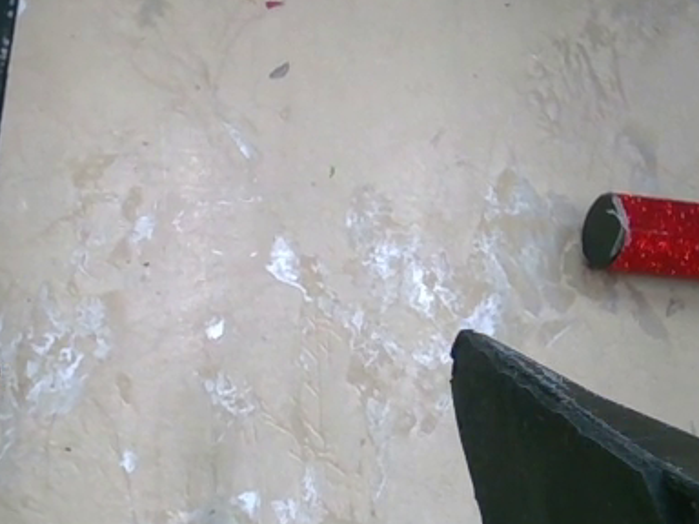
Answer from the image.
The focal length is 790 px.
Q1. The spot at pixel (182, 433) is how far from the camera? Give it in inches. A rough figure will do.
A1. Approximately 13 inches

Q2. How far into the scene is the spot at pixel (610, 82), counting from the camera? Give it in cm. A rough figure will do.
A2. Approximately 49 centimetres

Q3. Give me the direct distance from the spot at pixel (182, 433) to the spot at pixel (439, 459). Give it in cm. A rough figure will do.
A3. Approximately 12 centimetres

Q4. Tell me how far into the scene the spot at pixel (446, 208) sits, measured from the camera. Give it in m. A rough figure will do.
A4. Approximately 0.42 metres

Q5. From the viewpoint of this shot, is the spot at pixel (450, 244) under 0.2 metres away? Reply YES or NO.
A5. NO

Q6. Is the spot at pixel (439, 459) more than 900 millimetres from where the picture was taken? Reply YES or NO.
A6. NO

